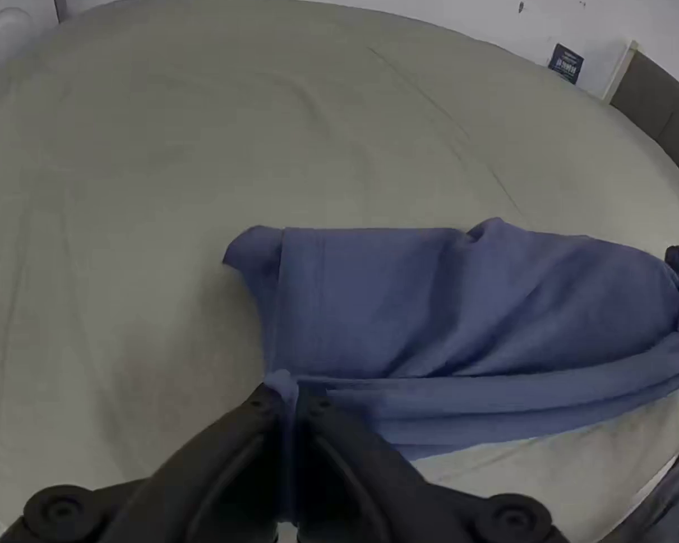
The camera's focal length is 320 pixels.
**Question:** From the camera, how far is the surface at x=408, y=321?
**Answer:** 6.5 in.

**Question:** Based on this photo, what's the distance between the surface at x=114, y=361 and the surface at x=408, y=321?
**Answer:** 6.1 in.

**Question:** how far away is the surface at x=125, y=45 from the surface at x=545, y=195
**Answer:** 24.5 in.

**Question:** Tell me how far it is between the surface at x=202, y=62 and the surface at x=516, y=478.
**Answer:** 19.7 in.

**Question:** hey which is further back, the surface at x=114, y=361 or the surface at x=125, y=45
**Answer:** The surface at x=125, y=45.

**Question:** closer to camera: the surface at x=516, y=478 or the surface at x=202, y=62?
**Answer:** The surface at x=516, y=478.

